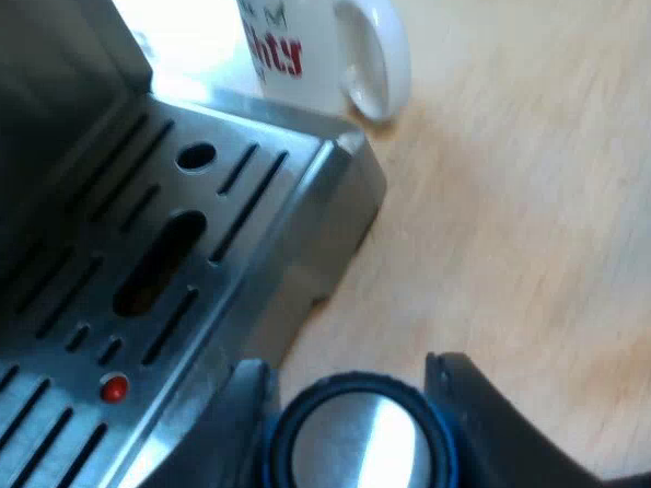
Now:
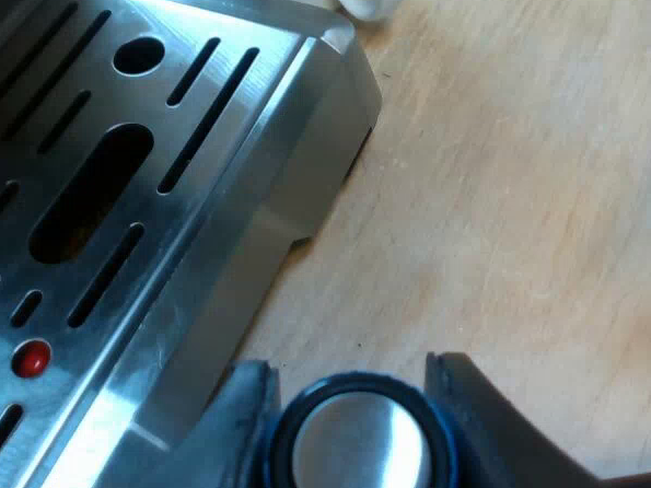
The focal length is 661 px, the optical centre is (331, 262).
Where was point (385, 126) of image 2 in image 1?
[391, 204]
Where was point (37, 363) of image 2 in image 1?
[118, 392]
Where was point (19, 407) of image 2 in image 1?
[104, 425]
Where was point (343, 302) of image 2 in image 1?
[353, 349]
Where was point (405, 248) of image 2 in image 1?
[405, 305]
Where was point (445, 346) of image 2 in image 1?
hidden
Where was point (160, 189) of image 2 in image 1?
[211, 260]
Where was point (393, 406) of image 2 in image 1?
moved
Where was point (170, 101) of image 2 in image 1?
[219, 192]
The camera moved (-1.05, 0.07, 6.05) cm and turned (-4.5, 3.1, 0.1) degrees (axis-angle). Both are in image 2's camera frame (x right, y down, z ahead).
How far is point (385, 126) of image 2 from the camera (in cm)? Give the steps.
Match in image 1: (391, 204)
Lens distortion: small
With the camera's turn undone = (391, 204) rotated by (4.5, -3.1, -0.1) degrees = (355, 151)
Disparity in x = 355 − 385 = -30 px
Pixels from centre = 355 − 331 = 24 px
Depth = (focal length × move right − pixels from centre × move ahead) ÷ disparity = (661 × (-1.05) − 24 × 6.05) ÷ (-30) = (-694.05 − 145.2) ÷ (-30) = -839.25 ÷ (-30) = 28.0 cm
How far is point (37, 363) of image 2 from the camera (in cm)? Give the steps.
Match in image 1: (118, 392)
Lens distortion: small
With the camera's turn undone = (118, 392) rotated by (4.5, -3.1, -0.1) degrees = (81, 341)
Disparity in x = 81 − 37 = 44 px
Pixels from centre = 81 − 331 = -250 px
Depth = (focal length × move right − pixels from centre × move ahead) ÷ disparity = (661 × (-1.05) − (-250) × 6.05) ÷ 44 = (-694.05 − (-1512.5)) ÷ 44 = 818.45 ÷ 44 = 18.6 cm
